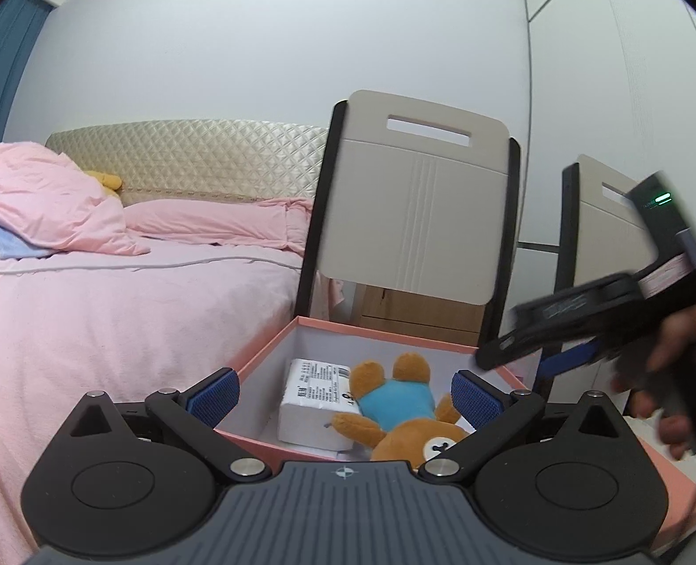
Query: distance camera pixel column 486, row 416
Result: 105 millimeters
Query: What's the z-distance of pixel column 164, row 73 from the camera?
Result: 1268 millimeters
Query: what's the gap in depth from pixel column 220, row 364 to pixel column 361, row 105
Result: 258 millimeters
